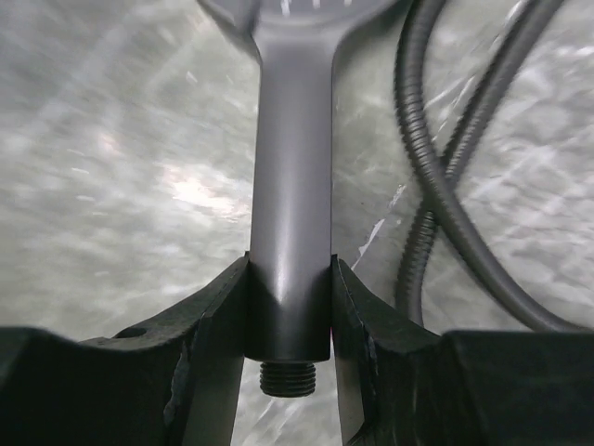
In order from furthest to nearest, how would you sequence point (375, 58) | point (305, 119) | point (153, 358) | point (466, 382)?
point (375, 58) > point (305, 119) > point (153, 358) > point (466, 382)

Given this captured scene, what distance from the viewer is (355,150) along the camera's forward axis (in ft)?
0.631

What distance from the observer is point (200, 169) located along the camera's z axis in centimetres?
19.8

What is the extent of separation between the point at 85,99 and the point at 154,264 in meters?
0.096

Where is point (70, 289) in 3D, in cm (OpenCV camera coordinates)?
(-13.9, 4.1, 21.5)

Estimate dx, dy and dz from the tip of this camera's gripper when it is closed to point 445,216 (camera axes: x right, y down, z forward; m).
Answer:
(0.074, -0.020, 0.027)

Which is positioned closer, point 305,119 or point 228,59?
point 305,119

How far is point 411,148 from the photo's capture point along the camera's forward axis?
17.6 centimetres

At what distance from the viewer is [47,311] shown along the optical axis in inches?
8.63

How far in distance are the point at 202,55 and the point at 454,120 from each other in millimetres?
133

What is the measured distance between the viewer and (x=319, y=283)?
0.134 metres

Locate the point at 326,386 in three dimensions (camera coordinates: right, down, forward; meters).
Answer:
(0.014, 0.101, 0.221)

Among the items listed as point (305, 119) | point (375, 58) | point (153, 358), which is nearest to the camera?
point (153, 358)

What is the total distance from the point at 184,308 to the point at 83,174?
150 mm

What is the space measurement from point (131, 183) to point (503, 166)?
0.201 meters

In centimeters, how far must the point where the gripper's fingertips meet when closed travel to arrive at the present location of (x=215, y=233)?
7.2

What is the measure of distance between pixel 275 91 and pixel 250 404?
18.5 cm

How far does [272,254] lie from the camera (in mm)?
134

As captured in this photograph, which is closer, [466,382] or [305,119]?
[466,382]

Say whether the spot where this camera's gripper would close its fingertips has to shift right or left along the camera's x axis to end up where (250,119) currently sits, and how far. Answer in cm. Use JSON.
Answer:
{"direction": "left", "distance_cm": 2.3}

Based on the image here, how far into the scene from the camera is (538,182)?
192 mm

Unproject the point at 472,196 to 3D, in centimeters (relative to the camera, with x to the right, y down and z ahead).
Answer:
(9.0, -1.3, 19.4)

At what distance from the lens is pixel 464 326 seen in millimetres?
209

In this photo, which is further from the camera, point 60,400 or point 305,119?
point 305,119

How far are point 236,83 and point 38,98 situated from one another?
0.353 feet

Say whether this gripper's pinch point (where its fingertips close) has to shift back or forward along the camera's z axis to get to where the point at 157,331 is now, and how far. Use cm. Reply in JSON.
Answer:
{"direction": "back", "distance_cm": 7.3}

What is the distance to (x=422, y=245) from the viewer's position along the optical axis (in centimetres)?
18.9
